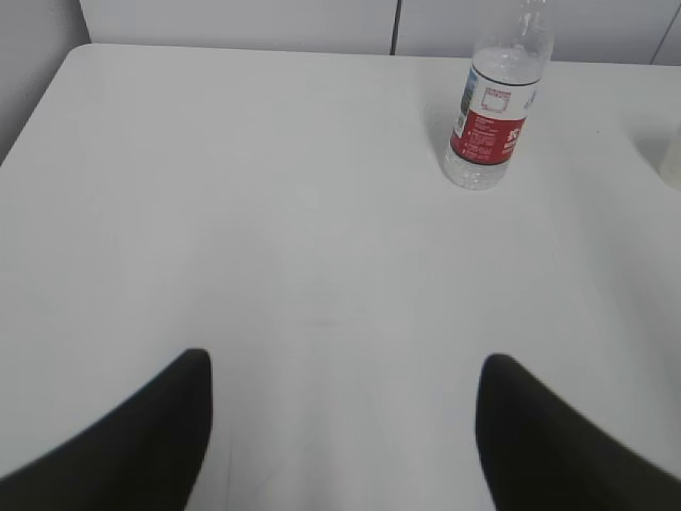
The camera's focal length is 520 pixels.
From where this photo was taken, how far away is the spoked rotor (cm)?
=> spoked rotor not visible
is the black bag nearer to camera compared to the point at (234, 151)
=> not in frame
